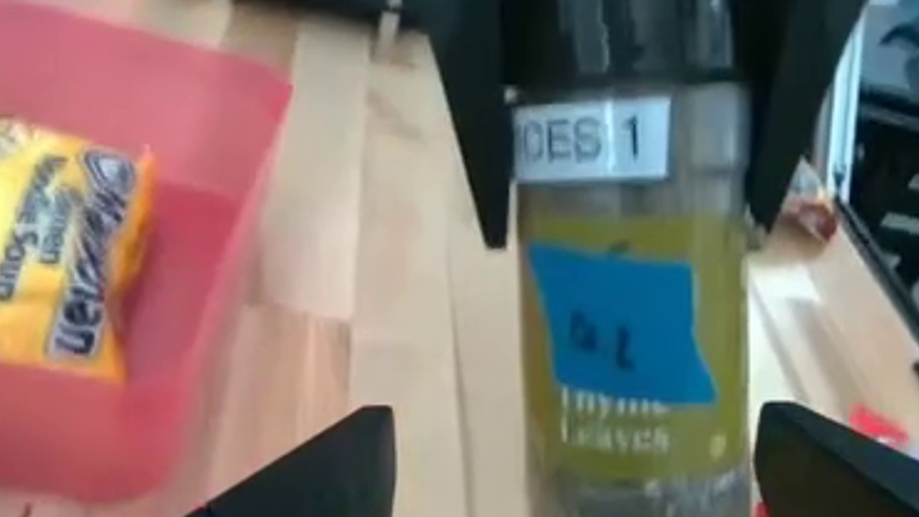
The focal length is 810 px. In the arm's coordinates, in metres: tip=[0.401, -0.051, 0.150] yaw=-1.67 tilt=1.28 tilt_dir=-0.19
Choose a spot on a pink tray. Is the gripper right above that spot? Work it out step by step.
Pink tray: pixel (90, 406)
Going straight down, the gripper lands: below the picture
Gap right in the picture ≈ -0.099 m
Gap up in the picture ≈ 0.075 m
Picture right, in the arm's axes = (cos(yaw), sin(yaw)) = (cos(-1.67), sin(-1.67)) = (-0.099, -0.995)
Picture up, in the arm's axes = (-sin(yaw), cos(yaw)) = (0.995, -0.099)
Move = gap right × picture right + gap up × picture up = -0.099 × (-0.099, -0.995) + 0.075 × (0.995, -0.099) = (0.084, 0.091) m
Goal = tip + move = (0.401, -0.051) + (0.084, 0.091) = (0.485, 0.040) m
Length of the move = √(0.084² + 0.091²) = 0.124 m
Lined up (within 0.02 m)? 0.124 ≥ 0.02, so no
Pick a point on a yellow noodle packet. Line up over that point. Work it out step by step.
Yellow noodle packet: pixel (31, 242)
Going straight down, the gripper lands: below the picture
Gap right in the picture ≈ -0.146 m
Gap up in the picture ≈ 0.144 m
Picture right, in the arm's axes = (cos(yaw), sin(yaw)) = (cos(-1.67), sin(-1.67)) = (-0.099, -0.995)
Picture up, in the arm's axes = (-sin(yaw), cos(yaw)) = (0.995, -0.099)
Move = gap right × picture right + gap up × picture up = -0.146 × (-0.099, -0.995) + 0.144 × (0.995, -0.099) = (0.158, 0.131) m
Goal = tip + move = (0.401, -0.051) + (0.158, 0.131) = (0.559, 0.080) m
Length of the move = √(0.158² + 0.131²) = 0.205 m
Lined up before moving (within 0.02 m)? 0.205 ≥ 0.02, so no
